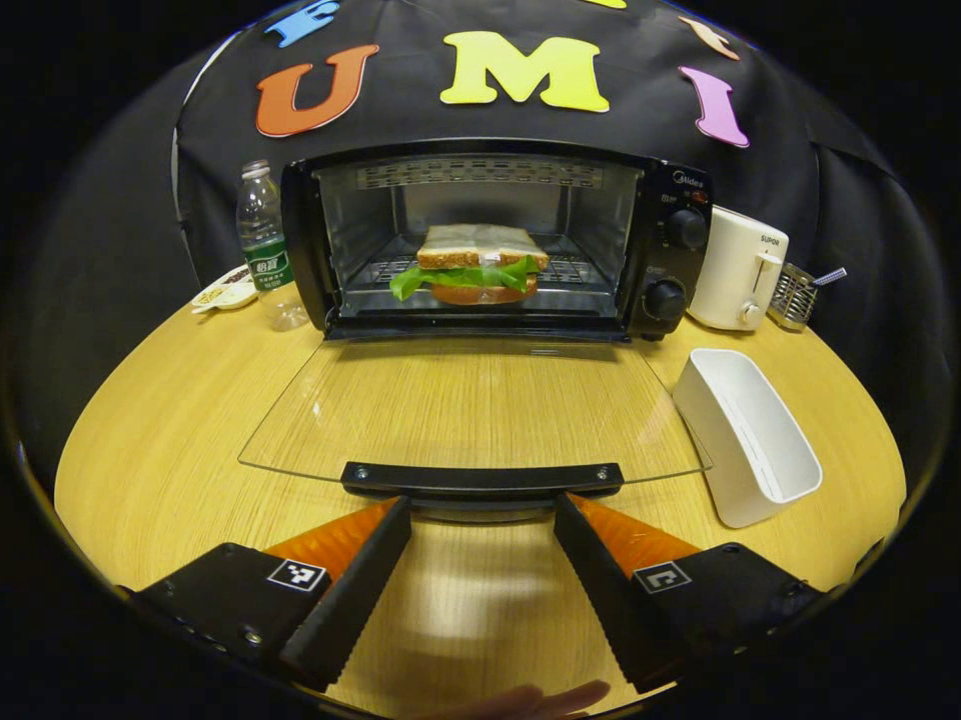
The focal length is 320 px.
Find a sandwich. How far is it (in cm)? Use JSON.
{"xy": [482, 261], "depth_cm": 21.8}
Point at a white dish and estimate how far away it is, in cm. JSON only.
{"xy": [727, 438], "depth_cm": 13.9}
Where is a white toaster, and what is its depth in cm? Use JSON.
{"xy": [745, 243], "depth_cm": 21.6}
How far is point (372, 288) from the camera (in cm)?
26.8
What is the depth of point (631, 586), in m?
0.06
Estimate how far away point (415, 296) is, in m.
0.25
